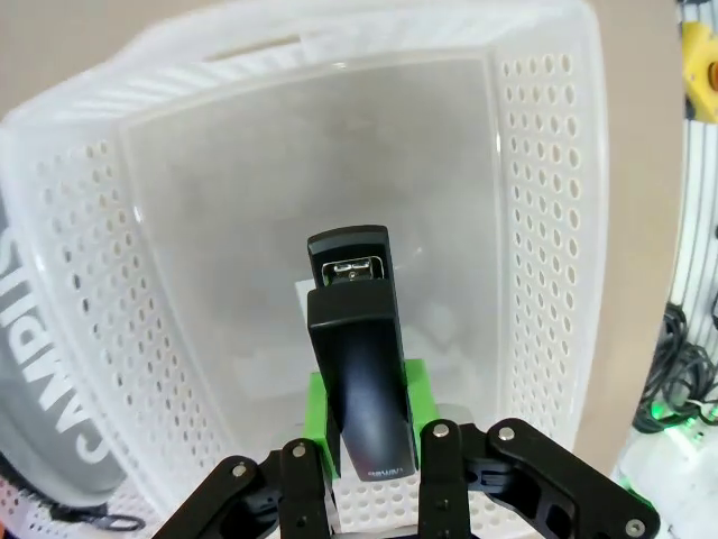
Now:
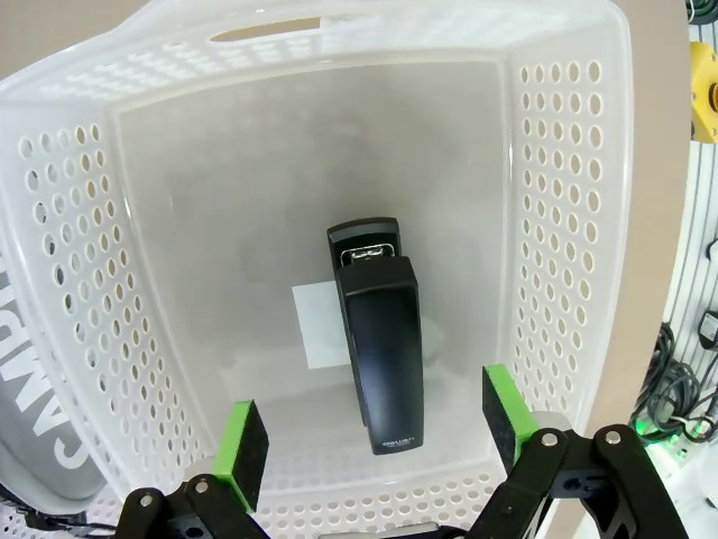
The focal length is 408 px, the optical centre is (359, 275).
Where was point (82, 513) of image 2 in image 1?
[103, 505]
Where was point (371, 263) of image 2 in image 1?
moved
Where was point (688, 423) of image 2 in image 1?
[704, 407]
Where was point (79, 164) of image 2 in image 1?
[89, 179]
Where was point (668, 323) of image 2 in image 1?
[679, 306]
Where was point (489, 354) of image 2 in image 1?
[492, 339]
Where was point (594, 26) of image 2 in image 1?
[562, 19]
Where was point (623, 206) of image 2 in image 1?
[601, 192]
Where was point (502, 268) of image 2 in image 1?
[497, 257]
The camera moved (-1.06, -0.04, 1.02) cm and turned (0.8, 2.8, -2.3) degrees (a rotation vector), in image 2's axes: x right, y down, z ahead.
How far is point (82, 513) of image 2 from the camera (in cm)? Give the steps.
In image 1: (103, 505)
Lens distortion: too large to triangulate
Depth by eye: about 16.7 cm
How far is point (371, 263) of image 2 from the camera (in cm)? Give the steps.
In image 1: it moved, so can't triangulate
Depth by eye: about 15.3 cm
